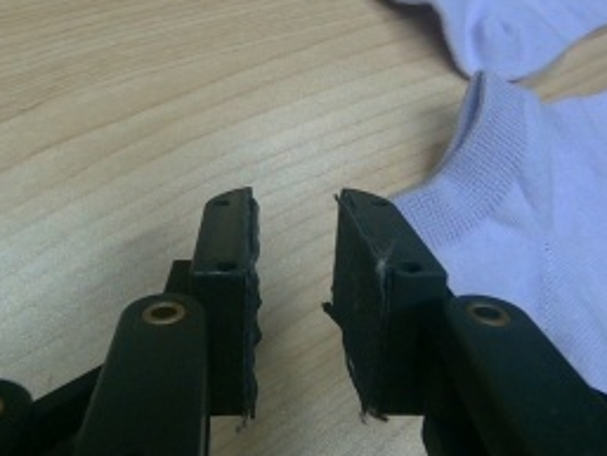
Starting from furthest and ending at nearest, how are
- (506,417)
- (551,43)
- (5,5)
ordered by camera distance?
(551,43) > (5,5) > (506,417)

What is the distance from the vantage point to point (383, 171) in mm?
152

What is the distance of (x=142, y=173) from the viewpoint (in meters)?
0.130

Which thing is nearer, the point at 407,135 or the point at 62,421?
the point at 62,421

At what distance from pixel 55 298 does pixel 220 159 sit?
56mm

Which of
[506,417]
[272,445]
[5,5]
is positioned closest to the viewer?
[506,417]

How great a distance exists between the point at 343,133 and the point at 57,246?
0.282ft

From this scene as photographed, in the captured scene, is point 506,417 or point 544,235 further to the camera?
point 544,235

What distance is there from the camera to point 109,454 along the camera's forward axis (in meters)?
0.049

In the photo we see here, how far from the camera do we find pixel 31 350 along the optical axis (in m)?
0.106

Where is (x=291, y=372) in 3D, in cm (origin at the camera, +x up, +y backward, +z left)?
(-3.3, -12.0, 0.3)

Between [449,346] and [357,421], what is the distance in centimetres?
5.6

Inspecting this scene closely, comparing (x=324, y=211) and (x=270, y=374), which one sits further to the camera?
(x=324, y=211)

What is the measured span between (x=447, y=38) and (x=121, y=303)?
136mm

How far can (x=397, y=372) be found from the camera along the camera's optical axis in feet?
0.265

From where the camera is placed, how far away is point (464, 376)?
67 mm

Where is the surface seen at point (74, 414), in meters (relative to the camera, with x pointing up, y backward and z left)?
(-0.024, -0.064, 0.030)

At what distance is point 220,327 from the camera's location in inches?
2.99

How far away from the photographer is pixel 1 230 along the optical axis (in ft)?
0.374

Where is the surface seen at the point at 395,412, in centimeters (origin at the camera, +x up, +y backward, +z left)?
(-2.9, -8.3, -1.4)

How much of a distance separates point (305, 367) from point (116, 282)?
1.92 inches

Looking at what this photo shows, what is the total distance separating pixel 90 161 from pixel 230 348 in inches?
2.99

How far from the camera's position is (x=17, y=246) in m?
0.113
